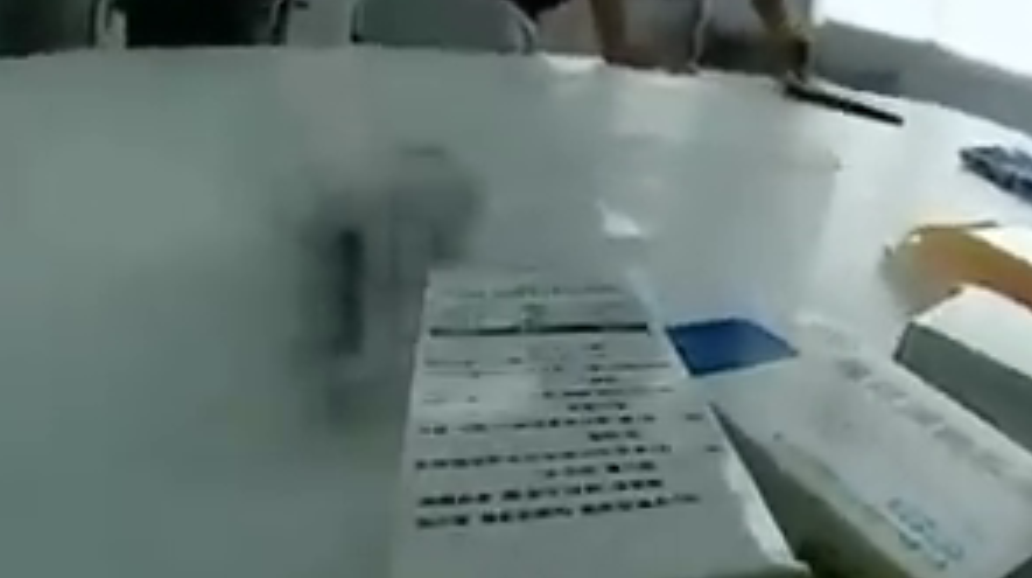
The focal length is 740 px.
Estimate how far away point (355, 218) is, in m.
0.199
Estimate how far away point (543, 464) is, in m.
0.103
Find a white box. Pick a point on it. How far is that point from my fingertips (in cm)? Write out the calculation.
Where the fingertips would meet: pixel (593, 558), depth ≈ 12.4 cm
White box: pixel (585, 516), depth ≈ 9.2 cm
Forward = object depth − fingertip depth = 9.2 − 12.4 = -3.2 cm
Right of the fingertips ≈ 0.0 cm
Down from the fingertips ≈ -1.9 cm
Straight-line distance = √(forward² + right² + down²) = √((-3.2)² + 0.0² + (-1.9)²) = 3.7 cm
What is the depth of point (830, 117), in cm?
105.1
